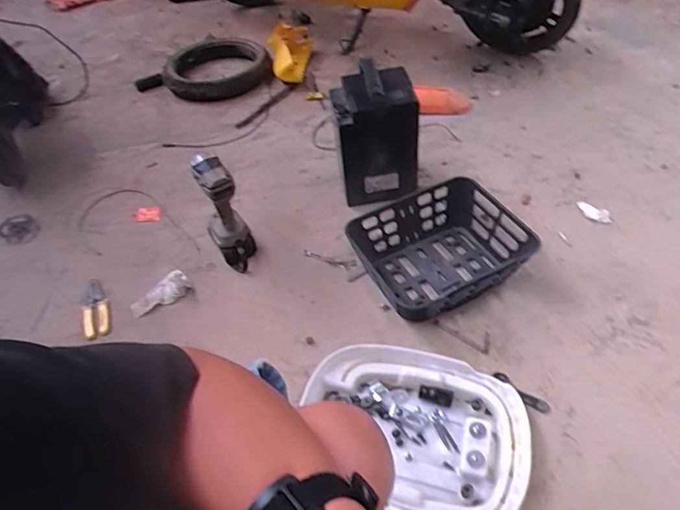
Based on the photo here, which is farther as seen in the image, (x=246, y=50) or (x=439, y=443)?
(x=246, y=50)

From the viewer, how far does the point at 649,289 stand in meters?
1.006

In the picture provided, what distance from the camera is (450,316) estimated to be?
0.989 metres

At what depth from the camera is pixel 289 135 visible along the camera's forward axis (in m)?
1.420

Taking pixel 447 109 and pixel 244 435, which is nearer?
pixel 244 435

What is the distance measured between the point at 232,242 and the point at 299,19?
1.212 meters

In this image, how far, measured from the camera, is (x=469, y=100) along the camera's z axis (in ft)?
5.014

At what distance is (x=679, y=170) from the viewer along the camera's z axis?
1.269m

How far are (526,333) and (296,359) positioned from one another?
0.448 meters

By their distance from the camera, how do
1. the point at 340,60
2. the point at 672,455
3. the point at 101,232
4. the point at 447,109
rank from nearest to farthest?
the point at 672,455 → the point at 101,232 → the point at 447,109 → the point at 340,60

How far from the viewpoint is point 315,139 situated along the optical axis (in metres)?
1.420

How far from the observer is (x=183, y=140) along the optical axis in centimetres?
137.5

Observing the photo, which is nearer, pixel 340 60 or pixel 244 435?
pixel 244 435

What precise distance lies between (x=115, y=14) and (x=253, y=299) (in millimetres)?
1409

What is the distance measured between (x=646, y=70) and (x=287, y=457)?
181.7cm

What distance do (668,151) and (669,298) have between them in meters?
0.540

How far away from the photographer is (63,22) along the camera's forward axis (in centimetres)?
177.5

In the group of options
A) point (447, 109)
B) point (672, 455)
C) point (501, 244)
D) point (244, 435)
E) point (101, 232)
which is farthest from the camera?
point (447, 109)

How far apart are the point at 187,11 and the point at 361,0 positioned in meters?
0.633

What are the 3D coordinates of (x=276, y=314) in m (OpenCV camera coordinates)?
(-0.132, 0.123, 1.019)

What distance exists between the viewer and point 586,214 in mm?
1177

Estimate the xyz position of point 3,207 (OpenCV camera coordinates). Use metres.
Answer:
(-0.872, -0.122, 1.278)

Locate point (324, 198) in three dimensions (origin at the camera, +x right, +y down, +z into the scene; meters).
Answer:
(-0.040, -0.142, 1.245)
